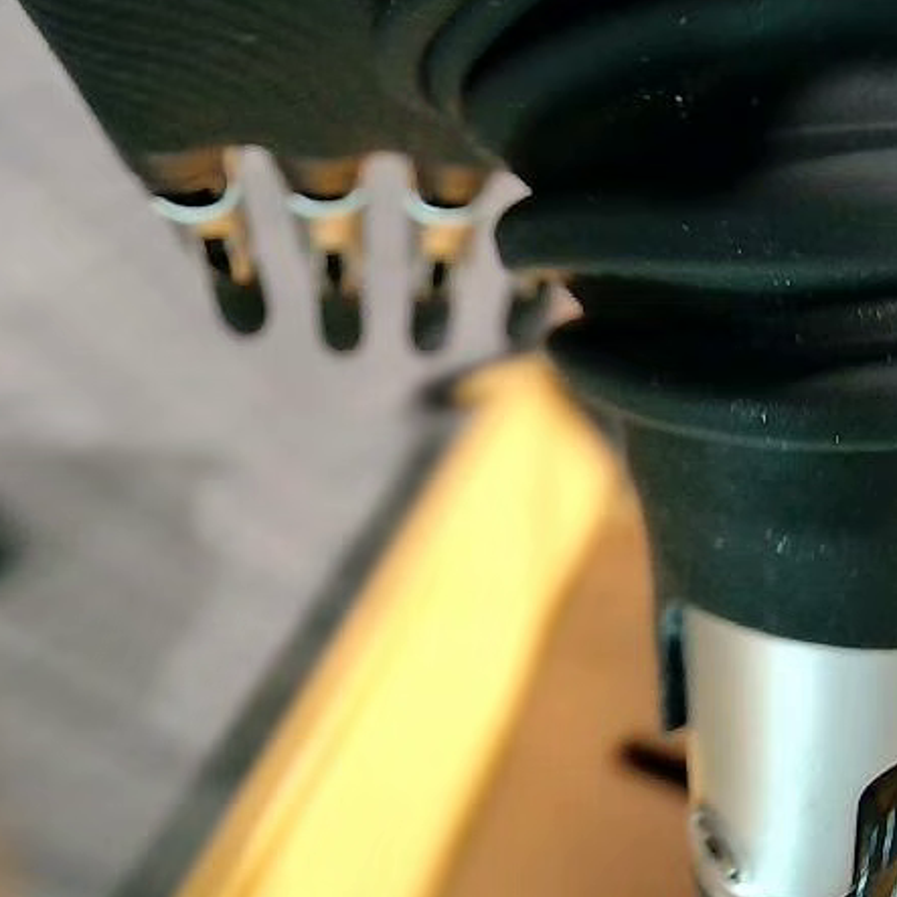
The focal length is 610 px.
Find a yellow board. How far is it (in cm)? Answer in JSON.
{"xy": [339, 833], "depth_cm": 43.6}
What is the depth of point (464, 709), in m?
0.499
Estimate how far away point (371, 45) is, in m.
0.071
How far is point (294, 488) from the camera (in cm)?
63.7
